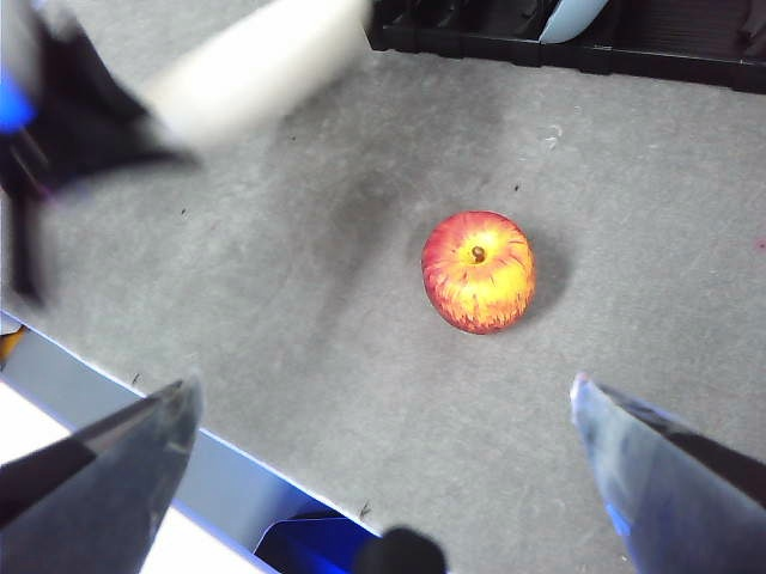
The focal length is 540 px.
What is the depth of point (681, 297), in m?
0.333
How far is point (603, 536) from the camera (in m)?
0.290
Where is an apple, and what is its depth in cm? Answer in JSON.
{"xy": [476, 262], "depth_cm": 31.9}
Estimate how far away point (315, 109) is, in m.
0.507
